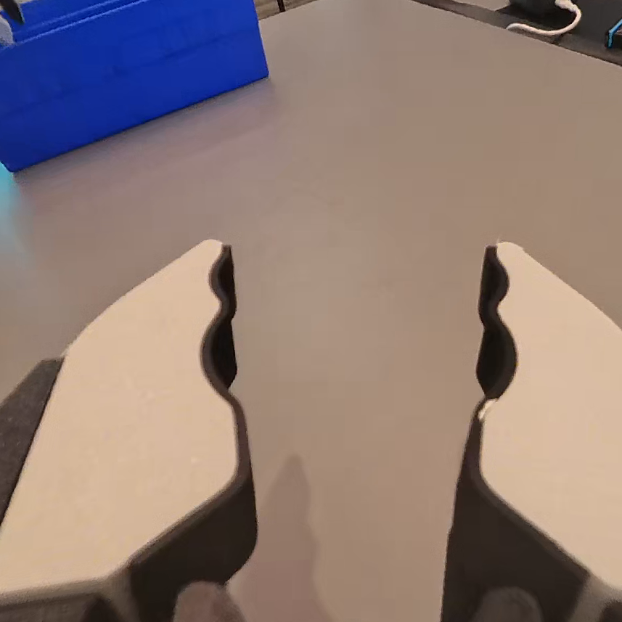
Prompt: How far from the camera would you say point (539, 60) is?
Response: About 46.3 cm.

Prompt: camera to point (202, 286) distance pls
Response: Around 11.0 cm.

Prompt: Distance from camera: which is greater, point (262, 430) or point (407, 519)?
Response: Point (262, 430) is further away.

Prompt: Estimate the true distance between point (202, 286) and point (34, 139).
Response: Approximately 52.1 cm.

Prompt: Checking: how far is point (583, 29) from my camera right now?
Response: Roughly 48.5 cm.

